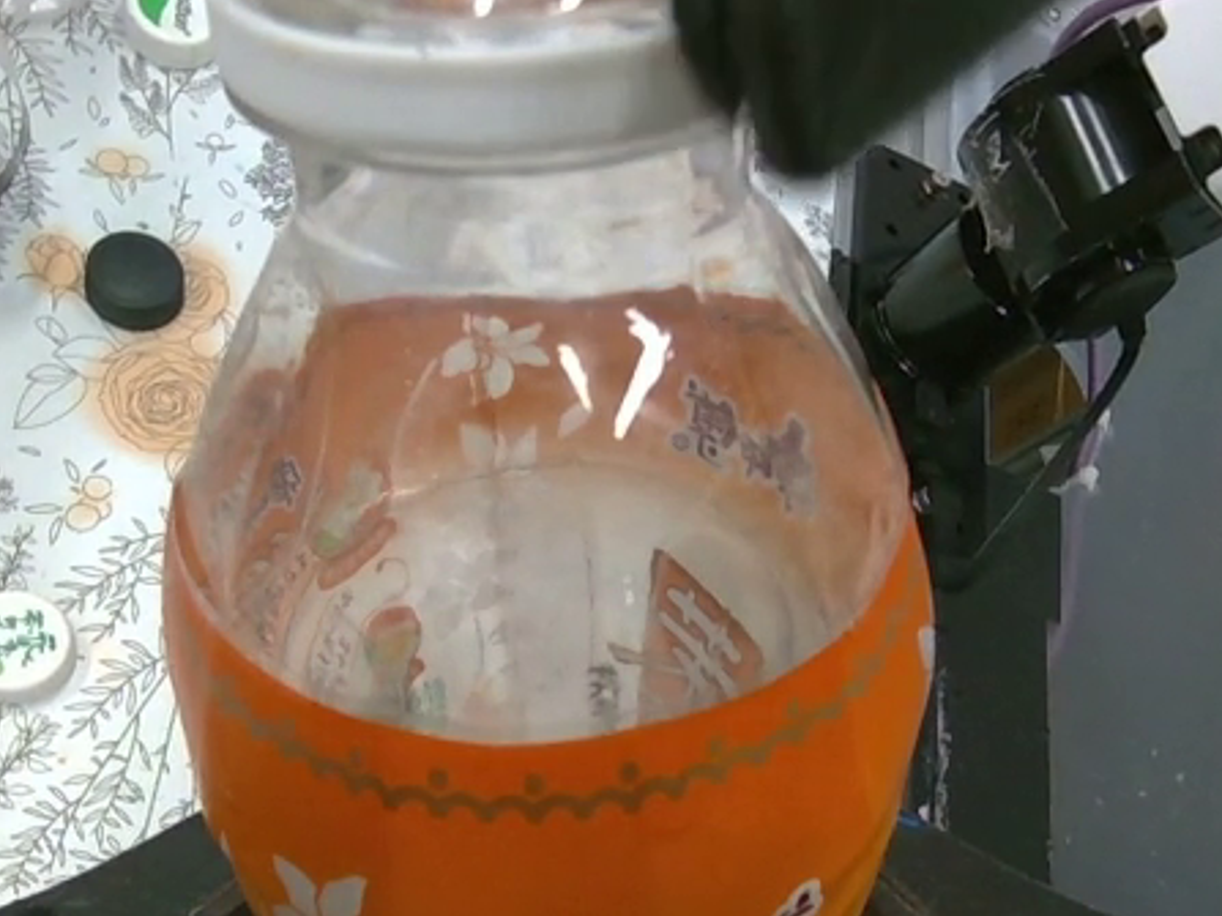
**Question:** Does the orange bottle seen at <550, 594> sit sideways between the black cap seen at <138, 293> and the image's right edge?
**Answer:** yes

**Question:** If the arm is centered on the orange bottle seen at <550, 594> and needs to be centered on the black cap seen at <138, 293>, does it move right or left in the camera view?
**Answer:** left

